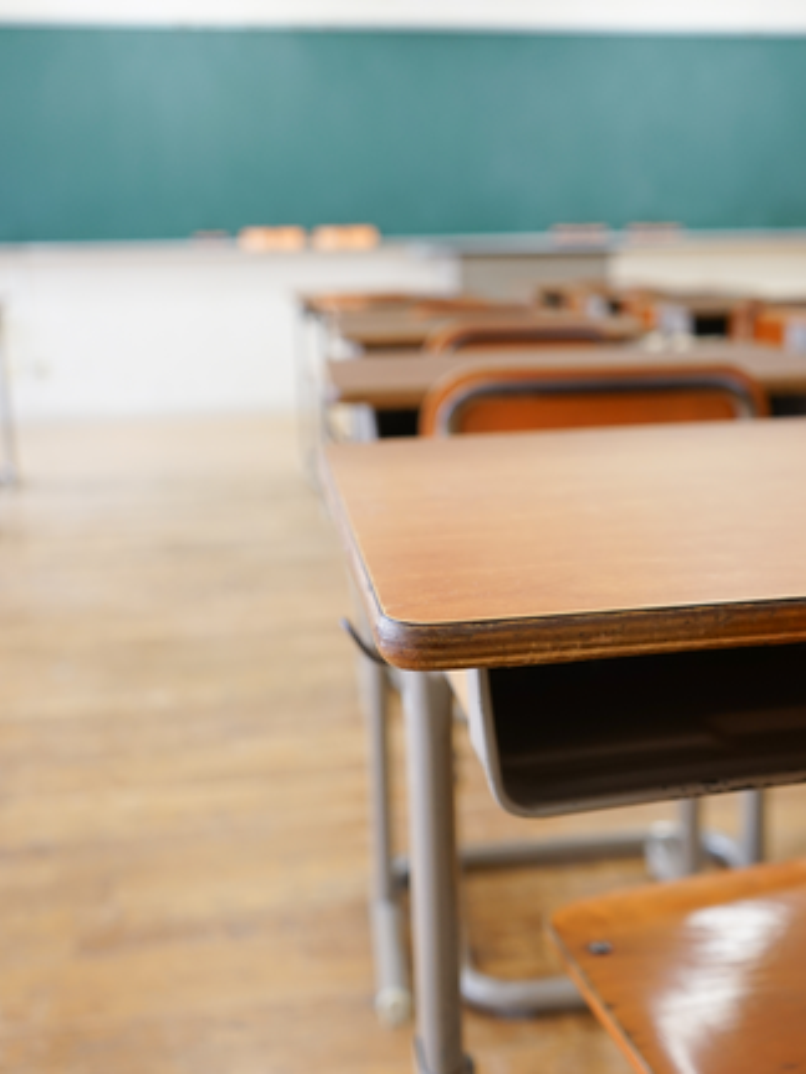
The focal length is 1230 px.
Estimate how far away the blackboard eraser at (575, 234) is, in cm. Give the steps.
Endpoints: (548, 233), (609, 233)
Actual span ≈ 37.2 cm
Span in pixels = 609 - 548 = 61 px
Distance = focal length × actual span / span in pixels = 1230 × 37.2 / 61 = 750.1 cm
